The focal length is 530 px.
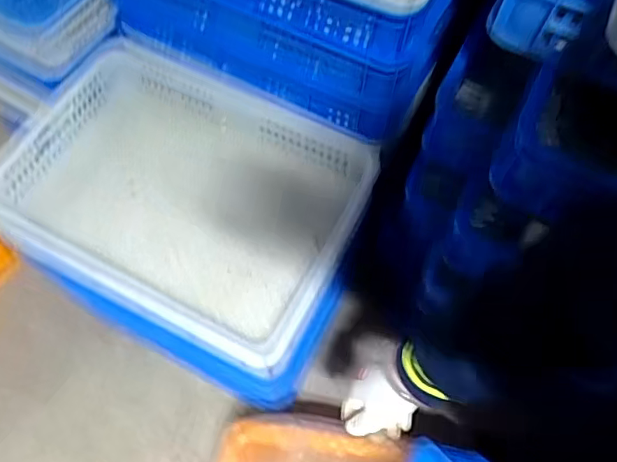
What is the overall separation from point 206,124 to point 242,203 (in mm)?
165

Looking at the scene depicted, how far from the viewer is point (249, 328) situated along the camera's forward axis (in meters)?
0.858

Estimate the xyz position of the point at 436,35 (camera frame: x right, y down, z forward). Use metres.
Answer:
(0.210, -0.322, 0.879)

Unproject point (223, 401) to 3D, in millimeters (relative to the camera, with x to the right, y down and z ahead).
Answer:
(-206, 414, 1300)

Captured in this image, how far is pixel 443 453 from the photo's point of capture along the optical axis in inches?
30.63

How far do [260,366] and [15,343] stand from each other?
34.42 inches

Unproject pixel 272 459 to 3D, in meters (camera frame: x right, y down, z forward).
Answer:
(-0.064, 0.409, 0.965)

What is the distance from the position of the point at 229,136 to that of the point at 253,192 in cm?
11.7

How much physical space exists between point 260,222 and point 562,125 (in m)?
0.558

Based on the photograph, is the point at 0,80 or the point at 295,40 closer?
the point at 295,40

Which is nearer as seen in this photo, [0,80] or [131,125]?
[131,125]

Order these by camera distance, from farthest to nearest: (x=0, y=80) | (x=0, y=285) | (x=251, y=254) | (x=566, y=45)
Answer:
1. (x=0, y=285)
2. (x=0, y=80)
3. (x=251, y=254)
4. (x=566, y=45)

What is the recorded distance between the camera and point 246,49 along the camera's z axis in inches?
35.07

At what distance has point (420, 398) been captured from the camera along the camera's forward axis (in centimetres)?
59.2

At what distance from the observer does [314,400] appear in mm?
1324

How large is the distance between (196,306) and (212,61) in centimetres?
44.9

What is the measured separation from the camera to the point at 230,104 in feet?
3.231

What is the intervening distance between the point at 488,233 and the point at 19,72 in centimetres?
97.7

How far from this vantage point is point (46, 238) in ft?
2.798

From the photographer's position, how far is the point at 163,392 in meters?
1.322

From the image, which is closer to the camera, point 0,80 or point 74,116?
point 74,116

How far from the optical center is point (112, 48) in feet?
3.328

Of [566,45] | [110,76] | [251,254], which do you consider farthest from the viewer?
[110,76]
